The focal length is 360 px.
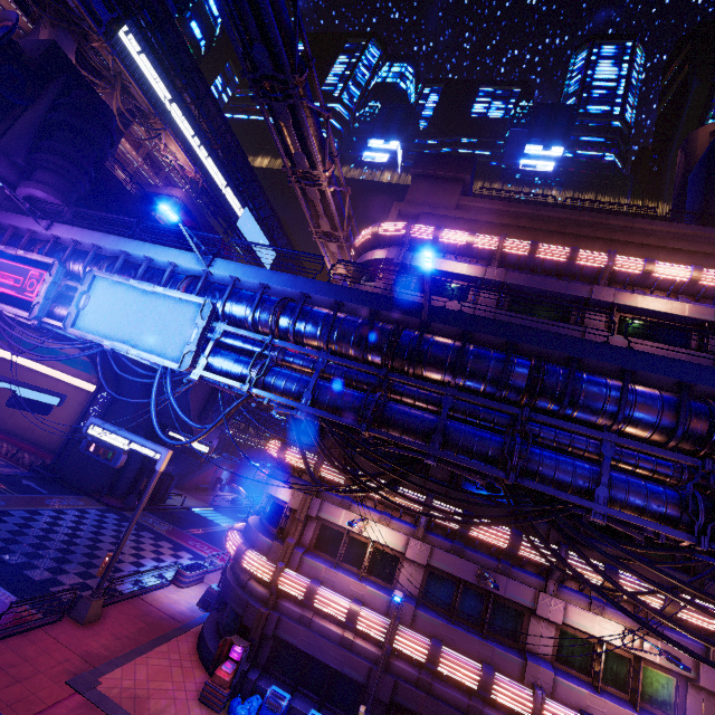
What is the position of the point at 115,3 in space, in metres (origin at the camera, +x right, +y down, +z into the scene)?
(-24.25, -35.45, 35.84)

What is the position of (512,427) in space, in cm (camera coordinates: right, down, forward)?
(552, 249, 1276)

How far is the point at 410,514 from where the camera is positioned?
1544 cm

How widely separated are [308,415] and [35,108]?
26.9m

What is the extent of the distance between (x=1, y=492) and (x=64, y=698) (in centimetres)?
2075

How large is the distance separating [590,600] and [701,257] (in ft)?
58.7

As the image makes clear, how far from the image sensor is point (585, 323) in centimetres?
1728

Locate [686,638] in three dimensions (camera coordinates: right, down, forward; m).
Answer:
(11.48, 9.80, 12.47)

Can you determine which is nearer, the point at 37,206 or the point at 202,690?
the point at 202,690

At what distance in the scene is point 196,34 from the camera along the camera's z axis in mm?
79250

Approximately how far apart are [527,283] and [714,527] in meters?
11.9

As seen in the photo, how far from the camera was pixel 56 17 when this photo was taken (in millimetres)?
34125

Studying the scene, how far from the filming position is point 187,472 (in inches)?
1923

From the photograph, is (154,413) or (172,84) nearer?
(154,413)

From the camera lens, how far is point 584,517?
47.5 feet

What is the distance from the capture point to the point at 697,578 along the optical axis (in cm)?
1093

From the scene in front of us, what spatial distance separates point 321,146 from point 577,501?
20068 millimetres

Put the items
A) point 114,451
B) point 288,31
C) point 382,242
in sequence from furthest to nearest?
point 382,242, point 114,451, point 288,31

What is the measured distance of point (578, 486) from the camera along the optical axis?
36.5ft

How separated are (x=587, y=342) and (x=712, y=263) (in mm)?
13651

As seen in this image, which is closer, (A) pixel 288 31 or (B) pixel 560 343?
(B) pixel 560 343

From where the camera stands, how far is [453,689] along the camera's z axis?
13125 millimetres

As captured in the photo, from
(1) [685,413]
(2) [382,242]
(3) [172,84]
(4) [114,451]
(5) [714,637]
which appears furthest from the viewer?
(3) [172,84]
